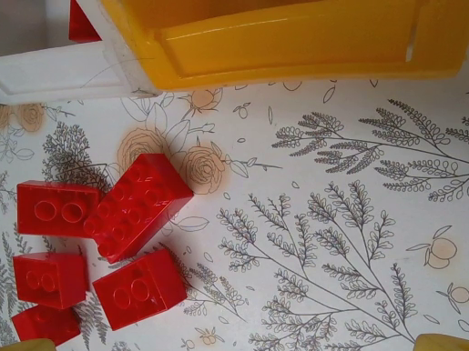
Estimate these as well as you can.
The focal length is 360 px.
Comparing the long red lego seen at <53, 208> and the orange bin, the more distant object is the long red lego.
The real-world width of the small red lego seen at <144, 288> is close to 3.1 cm.
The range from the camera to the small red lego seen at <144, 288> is 19.6 cm.
